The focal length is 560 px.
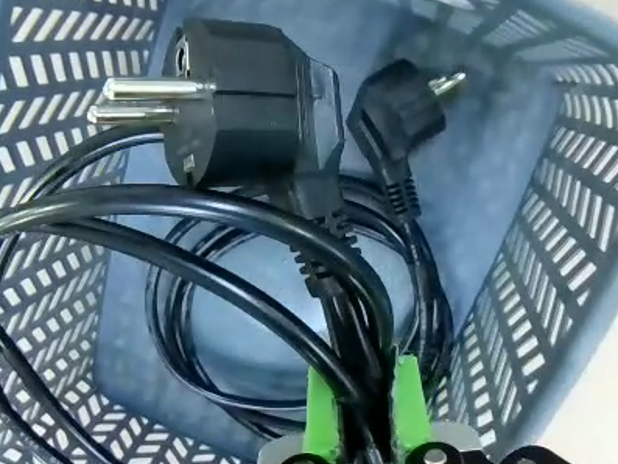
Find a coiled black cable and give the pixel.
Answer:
[97,209]

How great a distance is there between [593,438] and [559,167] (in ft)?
0.596

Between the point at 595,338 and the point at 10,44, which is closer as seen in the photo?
the point at 595,338

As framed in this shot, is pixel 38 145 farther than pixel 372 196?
No

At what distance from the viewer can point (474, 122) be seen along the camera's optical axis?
0.259 meters

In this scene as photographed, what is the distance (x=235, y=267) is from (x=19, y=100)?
15.1 centimetres

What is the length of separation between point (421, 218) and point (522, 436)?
132 mm

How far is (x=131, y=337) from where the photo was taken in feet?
1.108

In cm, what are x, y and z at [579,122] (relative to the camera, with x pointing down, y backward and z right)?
(-4.6, -21.2, 11.1)

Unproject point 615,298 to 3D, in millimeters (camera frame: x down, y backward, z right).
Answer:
(18, -149, 91)

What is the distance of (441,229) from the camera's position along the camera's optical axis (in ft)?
0.912

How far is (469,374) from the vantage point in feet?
0.815

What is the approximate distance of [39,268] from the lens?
0.254m

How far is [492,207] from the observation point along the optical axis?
10.57 inches

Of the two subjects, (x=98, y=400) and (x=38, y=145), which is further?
(x=98, y=400)

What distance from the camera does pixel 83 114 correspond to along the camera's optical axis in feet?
0.793

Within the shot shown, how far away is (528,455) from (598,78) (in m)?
0.141

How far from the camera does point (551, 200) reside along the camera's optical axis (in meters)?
0.222
